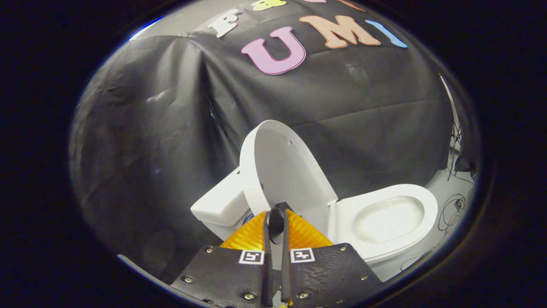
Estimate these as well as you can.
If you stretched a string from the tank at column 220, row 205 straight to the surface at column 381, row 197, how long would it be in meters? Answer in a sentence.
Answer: The real-world distance between the tank at column 220, row 205 and the surface at column 381, row 197 is approximately 0.519 m.
